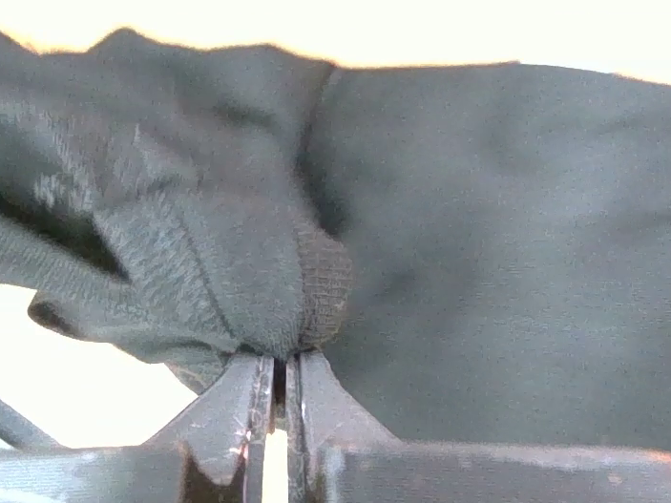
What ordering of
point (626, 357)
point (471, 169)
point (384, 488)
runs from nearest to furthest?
point (384, 488), point (626, 357), point (471, 169)

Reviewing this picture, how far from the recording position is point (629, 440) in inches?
7.71

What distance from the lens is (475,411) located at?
0.203 metres

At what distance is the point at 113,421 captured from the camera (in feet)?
0.857

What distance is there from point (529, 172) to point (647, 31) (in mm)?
65

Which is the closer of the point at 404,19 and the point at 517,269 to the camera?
the point at 517,269

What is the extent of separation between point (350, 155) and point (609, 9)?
0.343ft

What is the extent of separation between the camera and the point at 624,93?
216 millimetres

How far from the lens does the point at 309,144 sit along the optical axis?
234mm

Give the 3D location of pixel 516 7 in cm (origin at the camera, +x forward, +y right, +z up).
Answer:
(23.9, 6.7, 9.1)

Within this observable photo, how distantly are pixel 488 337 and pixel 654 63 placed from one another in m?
0.111

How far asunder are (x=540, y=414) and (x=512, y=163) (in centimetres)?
8.5

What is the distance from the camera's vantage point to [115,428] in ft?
0.855

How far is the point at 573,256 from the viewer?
0.208 m

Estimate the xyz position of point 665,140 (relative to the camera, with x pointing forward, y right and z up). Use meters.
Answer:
(0.210, 0.107, 0.036)

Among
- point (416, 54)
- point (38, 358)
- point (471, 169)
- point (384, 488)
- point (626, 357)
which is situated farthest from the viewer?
point (38, 358)

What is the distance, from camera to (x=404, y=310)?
212 millimetres

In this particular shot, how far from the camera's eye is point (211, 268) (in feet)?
0.437

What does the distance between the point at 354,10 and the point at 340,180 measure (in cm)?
7.9

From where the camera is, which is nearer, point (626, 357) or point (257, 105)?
point (626, 357)

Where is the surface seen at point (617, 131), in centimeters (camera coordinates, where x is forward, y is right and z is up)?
(21.3, 9.3, 4.0)

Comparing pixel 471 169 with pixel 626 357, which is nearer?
pixel 626 357

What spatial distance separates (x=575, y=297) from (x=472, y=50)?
101mm
